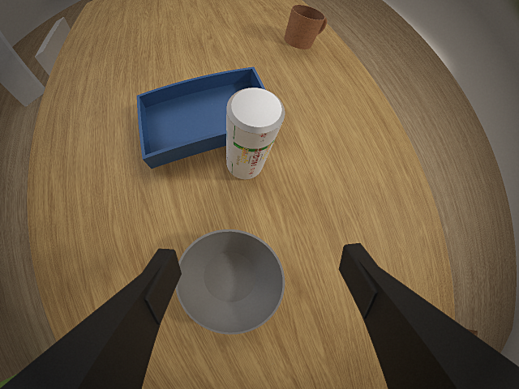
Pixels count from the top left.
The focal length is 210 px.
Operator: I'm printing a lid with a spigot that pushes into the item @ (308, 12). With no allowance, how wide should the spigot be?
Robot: around 7.1 cm
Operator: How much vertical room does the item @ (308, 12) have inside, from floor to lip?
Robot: around 8.5 cm
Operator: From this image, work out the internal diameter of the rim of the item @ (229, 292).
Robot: around 11.7 cm
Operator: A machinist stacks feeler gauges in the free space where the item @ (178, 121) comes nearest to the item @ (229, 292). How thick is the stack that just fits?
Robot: around 12.0 cm
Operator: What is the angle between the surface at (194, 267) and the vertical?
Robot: around 32°
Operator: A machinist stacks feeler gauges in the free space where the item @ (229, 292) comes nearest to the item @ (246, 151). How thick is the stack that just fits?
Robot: around 7.4 cm
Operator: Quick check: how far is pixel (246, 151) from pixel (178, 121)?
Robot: around 16.5 cm
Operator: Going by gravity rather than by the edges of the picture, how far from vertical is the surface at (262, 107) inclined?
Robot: around 90°
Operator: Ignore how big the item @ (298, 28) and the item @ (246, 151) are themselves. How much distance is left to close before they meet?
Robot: around 29.1 cm
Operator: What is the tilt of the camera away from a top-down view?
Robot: around 16°
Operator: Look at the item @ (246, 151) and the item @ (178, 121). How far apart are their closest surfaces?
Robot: around 0.9 cm
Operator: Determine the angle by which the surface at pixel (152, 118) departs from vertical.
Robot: around 90°
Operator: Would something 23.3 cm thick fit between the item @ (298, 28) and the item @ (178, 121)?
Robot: no
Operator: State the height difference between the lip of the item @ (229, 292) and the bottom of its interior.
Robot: around 4.7 cm
